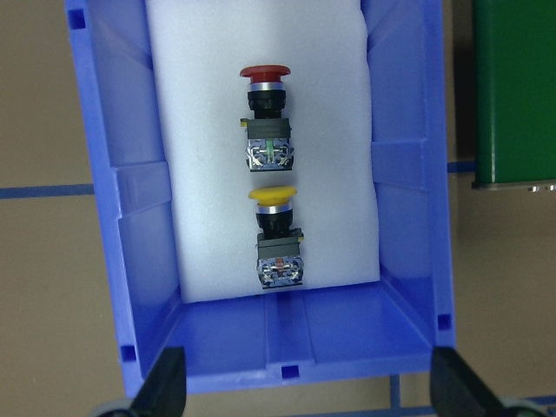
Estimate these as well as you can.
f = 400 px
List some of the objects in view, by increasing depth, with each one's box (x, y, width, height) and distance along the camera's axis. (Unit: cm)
1. blue plastic bin: [66, 0, 388, 395], 28.0 cm
2. green box: [474, 0, 82, 189], 29.0 cm
3. white foam sheet: [147, 0, 233, 302], 31.9 cm

